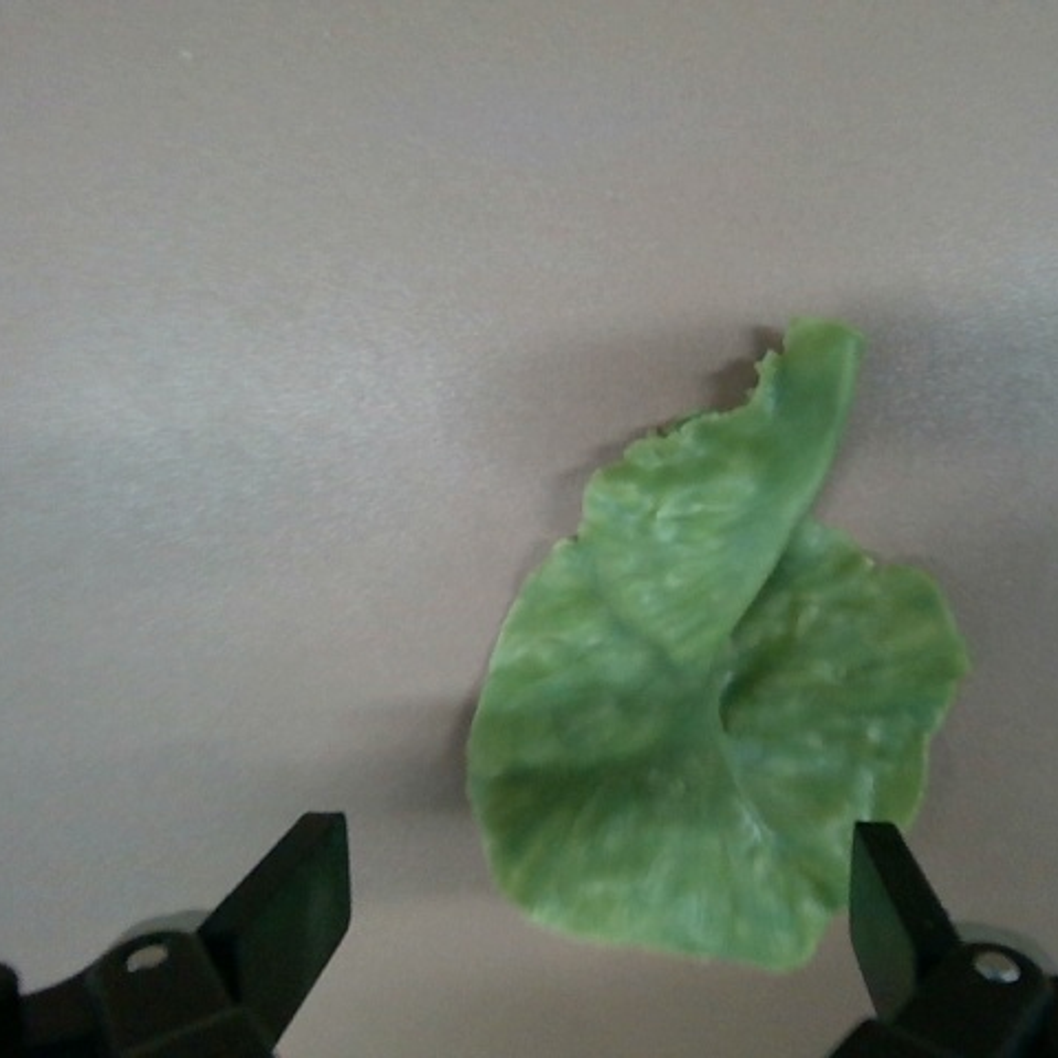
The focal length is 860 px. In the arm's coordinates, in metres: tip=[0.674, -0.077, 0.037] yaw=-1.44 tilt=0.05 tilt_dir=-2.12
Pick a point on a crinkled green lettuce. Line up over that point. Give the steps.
Crinkled green lettuce: at (715, 706)
Where the gripper would land: (604, 797)
Gap right in the picture ≈ 0.026 m
Gap up in the picture ≈ 0.020 m
Picture right, in the arm's axes = (cos(yaw), sin(yaw)) = (cos(-1.44), sin(-1.44)) = (0.130, -0.991)
Picture up, in the arm's axes = (-sin(yaw), cos(yaw)) = (0.991, 0.130)
Move = gap right × picture right + gap up × picture up = 0.026 × (0.130, -0.991) + 0.020 × (0.991, 0.130) = (0.023, -0.023) m
Goal = tip + move = (0.674, -0.077) + (0.023, -0.023) = (0.697, -0.100) m
Length of the move = √(0.023² + (-0.023)²) = 0.033 m
Lined up already (within 0.02 m)? 0.033 ≥ 0.02, so no
